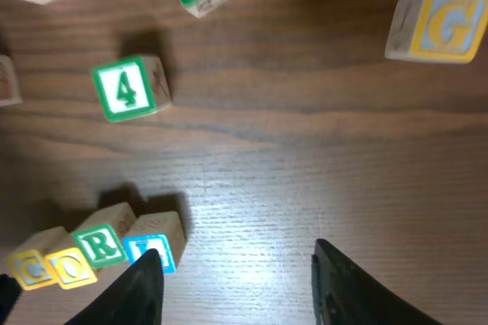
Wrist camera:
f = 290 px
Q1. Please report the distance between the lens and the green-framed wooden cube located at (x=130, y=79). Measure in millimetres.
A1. The camera is 155 millimetres from the green-framed wooden cube located at (x=130, y=79).

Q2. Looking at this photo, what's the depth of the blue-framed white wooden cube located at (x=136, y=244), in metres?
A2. That's 0.188 metres.

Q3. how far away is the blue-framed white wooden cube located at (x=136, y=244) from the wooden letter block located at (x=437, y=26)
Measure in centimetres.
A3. That's roughly 20.1 centimetres.

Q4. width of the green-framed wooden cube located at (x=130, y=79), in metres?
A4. Probably around 0.039 metres.

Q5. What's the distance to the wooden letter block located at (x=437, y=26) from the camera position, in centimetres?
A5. That's 13.2 centimetres.

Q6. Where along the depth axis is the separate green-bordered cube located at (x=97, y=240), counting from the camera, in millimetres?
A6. 190 millimetres.

